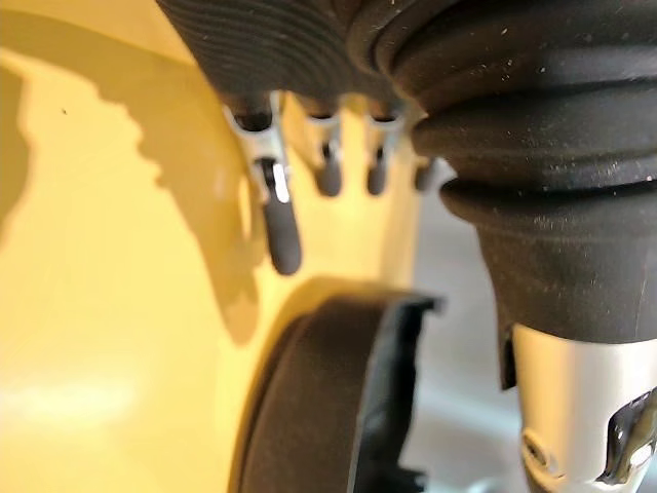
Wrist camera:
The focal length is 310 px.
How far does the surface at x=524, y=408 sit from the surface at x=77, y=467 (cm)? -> 10.6cm
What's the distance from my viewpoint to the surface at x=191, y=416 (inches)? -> 4.0in
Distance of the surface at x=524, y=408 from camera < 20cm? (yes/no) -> Yes
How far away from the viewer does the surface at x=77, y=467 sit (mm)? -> 73mm
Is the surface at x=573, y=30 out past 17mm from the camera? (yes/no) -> Yes
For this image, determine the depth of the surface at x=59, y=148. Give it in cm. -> 6.2cm
